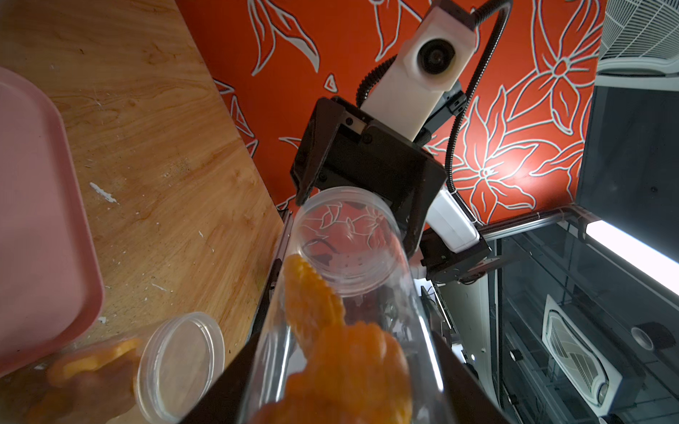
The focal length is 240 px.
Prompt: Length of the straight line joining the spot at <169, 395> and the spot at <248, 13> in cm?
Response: 69.3 centimetres

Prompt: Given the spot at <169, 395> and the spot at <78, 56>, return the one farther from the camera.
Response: the spot at <78, 56>

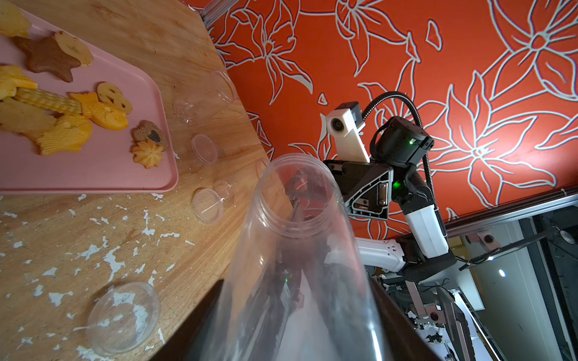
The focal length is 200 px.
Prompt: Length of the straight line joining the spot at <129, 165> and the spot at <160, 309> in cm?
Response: 19.4 centimetres

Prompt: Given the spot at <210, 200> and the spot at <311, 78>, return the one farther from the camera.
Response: the spot at <311, 78>

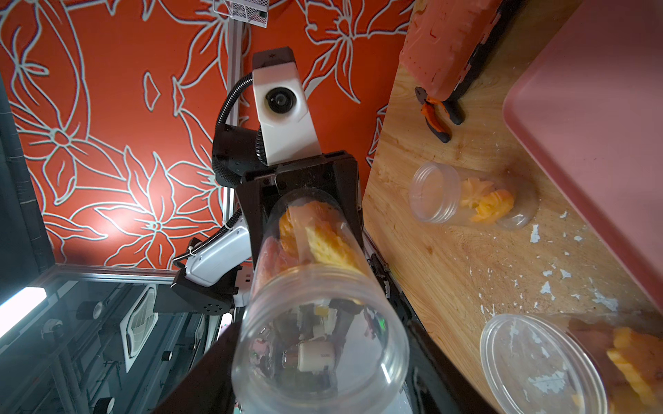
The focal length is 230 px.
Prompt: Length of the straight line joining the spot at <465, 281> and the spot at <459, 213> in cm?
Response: 15.0 centimetres

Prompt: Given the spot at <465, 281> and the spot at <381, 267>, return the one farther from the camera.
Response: the spot at <381, 267>

